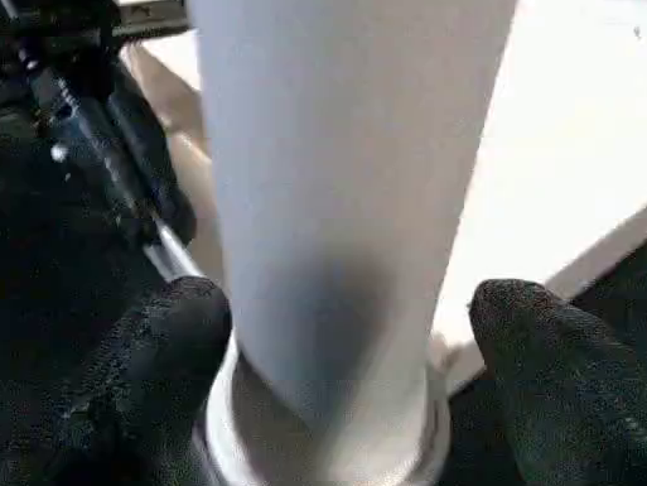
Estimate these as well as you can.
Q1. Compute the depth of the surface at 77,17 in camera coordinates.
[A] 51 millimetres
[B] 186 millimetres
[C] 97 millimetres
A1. [B] 186 millimetres

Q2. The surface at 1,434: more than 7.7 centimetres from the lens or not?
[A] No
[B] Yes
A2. [B] Yes

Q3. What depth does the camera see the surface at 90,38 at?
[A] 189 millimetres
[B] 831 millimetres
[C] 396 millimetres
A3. [A] 189 millimetres

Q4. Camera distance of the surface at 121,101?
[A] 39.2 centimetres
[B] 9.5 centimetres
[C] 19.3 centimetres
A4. [C] 19.3 centimetres

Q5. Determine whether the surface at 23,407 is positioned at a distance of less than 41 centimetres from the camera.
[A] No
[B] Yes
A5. [B] Yes

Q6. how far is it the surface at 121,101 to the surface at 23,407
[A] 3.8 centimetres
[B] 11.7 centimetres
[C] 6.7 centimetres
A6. [B] 11.7 centimetres

